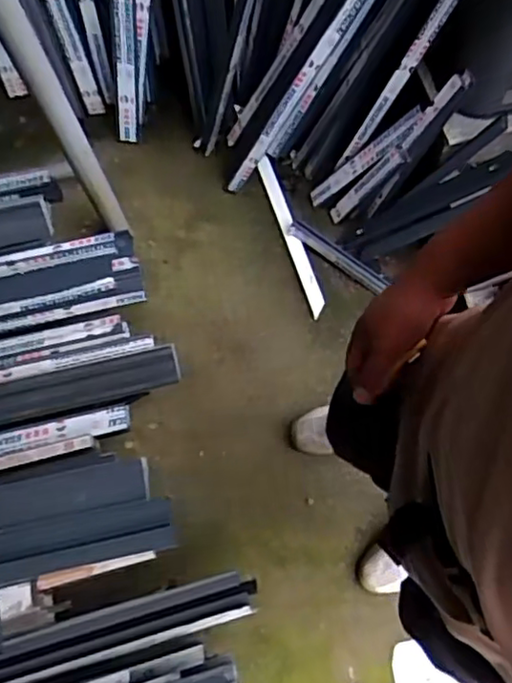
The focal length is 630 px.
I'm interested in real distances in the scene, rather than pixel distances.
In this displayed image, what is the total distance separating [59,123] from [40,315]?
1.379 feet

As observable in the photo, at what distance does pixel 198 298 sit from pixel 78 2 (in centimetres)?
94.9

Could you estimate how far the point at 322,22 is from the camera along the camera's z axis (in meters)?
1.43

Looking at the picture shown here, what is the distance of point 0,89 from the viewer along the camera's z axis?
2040mm

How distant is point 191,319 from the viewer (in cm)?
162.4

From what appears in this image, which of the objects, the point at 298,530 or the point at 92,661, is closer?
the point at 92,661

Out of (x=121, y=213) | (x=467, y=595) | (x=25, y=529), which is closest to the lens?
(x=467, y=595)

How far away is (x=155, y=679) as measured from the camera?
1161mm

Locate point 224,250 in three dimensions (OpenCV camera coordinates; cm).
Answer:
(-8.4, -25.5, 174.0)

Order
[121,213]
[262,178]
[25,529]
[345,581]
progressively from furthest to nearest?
[262,178], [121,213], [345,581], [25,529]

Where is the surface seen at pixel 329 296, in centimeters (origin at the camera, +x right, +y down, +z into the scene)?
(20.7, -12.8, 172.6)

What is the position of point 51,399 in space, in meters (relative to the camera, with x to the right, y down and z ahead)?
(-0.435, 0.121, 1.410)

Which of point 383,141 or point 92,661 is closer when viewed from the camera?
point 92,661

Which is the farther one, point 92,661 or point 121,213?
point 121,213

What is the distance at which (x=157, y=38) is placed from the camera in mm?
2028

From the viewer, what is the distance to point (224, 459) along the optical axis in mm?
1463

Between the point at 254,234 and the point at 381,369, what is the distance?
1.20 meters

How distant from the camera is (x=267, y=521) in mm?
1426

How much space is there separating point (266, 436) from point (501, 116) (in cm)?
93.6

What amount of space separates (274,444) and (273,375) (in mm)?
176

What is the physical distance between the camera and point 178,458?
1467 mm

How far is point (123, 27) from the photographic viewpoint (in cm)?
174.7

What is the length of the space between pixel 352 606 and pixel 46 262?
40.22 inches
